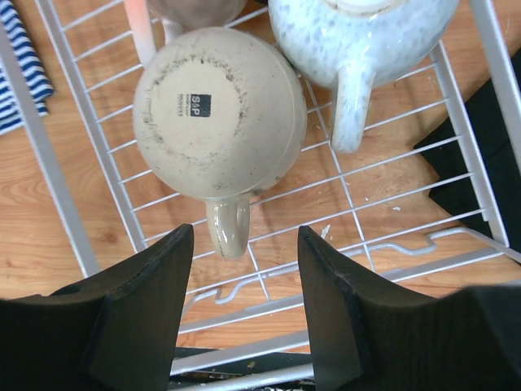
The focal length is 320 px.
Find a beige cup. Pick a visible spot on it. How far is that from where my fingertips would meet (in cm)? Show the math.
Where the fingertips would meet: pixel (244, 235), depth ≈ 14.9 cm
Beige cup: pixel (216, 114), depth ≈ 14.9 cm
Forward = object depth - fingertip depth = 14.9 - 14.9 = 0.0 cm
Right of the fingertips ≈ -1.3 cm
Down from the fingertips ≈ -5.7 cm
Total distance = sqrt(forward^2 + right^2 + down^2) = sqrt(0.0^2 + (-1.3)^2 + (-5.7)^2) = 5.8 cm
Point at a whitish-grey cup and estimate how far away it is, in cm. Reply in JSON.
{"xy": [350, 32], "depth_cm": 14.1}
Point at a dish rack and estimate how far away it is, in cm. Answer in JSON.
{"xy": [46, 162], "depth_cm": 19.9}
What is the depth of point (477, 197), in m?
0.215
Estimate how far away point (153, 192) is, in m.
0.305
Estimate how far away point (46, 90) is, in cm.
30.0
